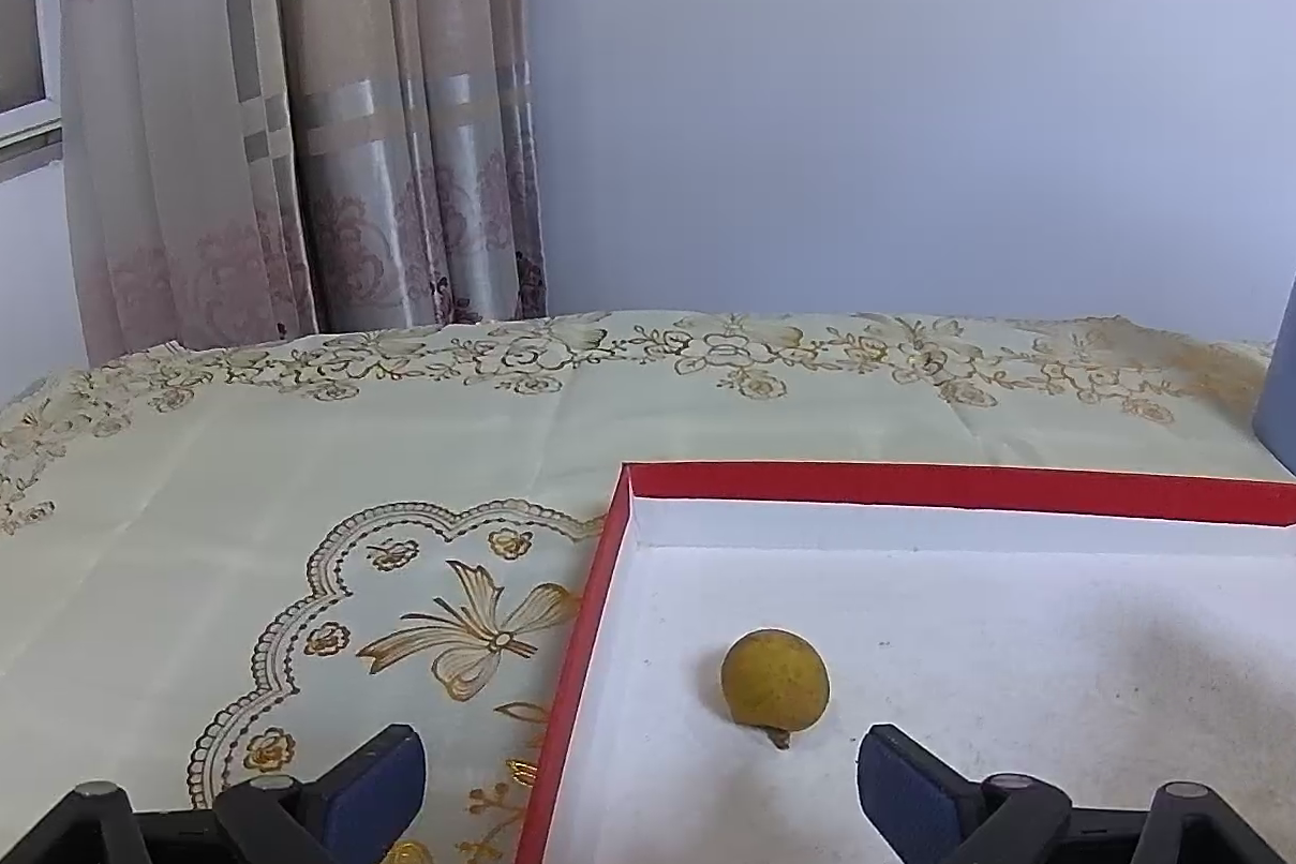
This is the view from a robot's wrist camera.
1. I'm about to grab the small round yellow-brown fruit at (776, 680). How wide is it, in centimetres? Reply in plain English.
A gripper closing on the small round yellow-brown fruit at (776, 680) needs an opening of about 3.3 centimetres.
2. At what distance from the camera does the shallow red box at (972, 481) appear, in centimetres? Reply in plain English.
The estimated depth of the shallow red box at (972, 481) from the camera is 28.4 centimetres.
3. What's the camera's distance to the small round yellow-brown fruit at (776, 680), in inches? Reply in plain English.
The distance from the camera to the small round yellow-brown fruit at (776, 680) is 8.5 inches.
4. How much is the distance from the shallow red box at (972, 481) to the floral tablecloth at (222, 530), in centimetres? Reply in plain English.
The straight-line distance between the shallow red box at (972, 481) and the floral tablecloth at (222, 530) is 32.1 centimetres.
